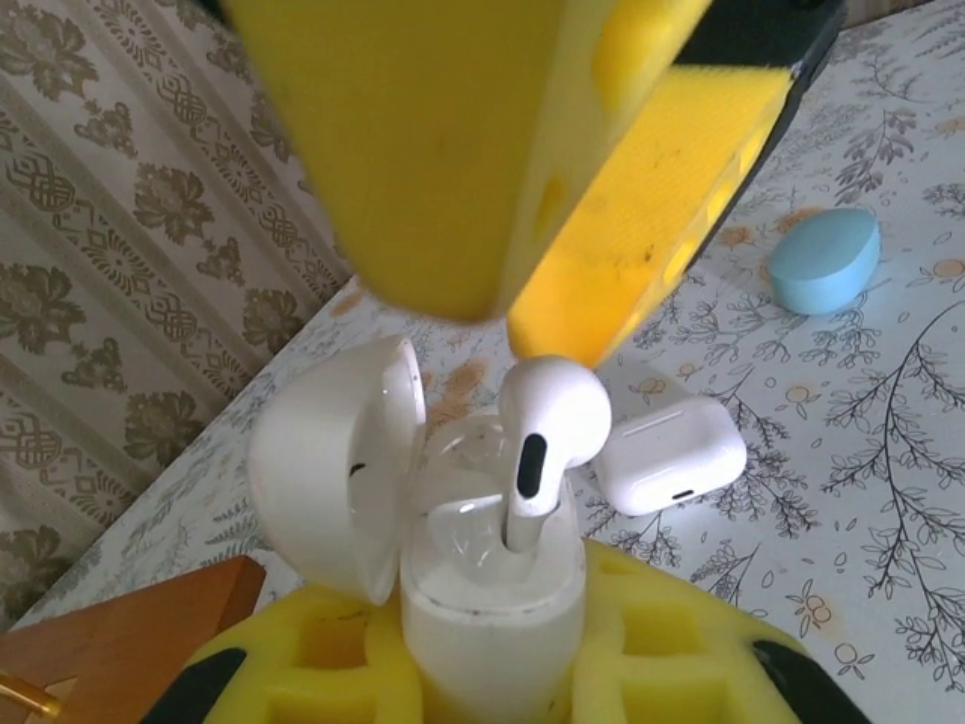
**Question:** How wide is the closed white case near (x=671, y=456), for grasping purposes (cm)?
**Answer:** Roughly 3.7 cm

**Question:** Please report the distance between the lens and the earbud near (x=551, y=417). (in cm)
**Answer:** Roughly 7.1 cm

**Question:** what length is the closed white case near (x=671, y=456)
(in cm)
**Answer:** Roughly 5.8 cm

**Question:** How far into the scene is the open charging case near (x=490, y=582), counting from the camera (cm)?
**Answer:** Roughly 5.8 cm

